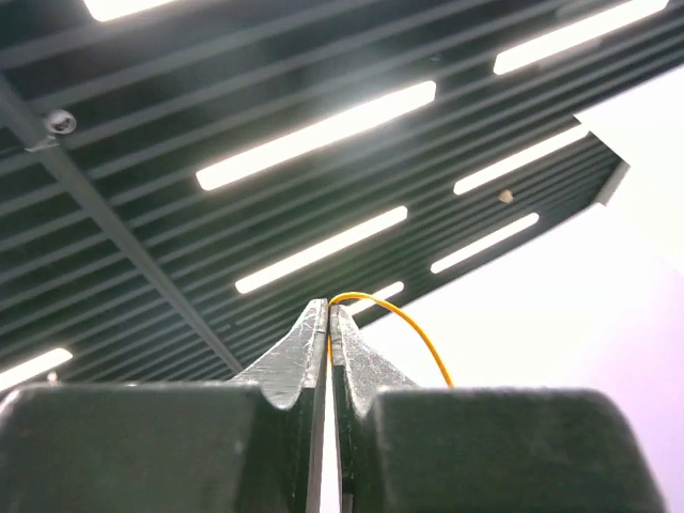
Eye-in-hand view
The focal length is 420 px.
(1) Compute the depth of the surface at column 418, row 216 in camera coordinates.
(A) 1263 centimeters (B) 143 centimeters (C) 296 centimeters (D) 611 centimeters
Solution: (C)
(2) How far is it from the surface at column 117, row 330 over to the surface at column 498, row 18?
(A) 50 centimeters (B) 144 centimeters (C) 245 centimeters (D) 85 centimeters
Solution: (C)
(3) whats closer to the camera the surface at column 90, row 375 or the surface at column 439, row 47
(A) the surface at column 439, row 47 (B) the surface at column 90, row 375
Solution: (A)
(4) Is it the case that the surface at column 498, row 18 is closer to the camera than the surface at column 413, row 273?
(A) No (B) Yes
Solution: (B)
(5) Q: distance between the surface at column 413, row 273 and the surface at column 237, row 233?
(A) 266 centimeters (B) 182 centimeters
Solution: (B)
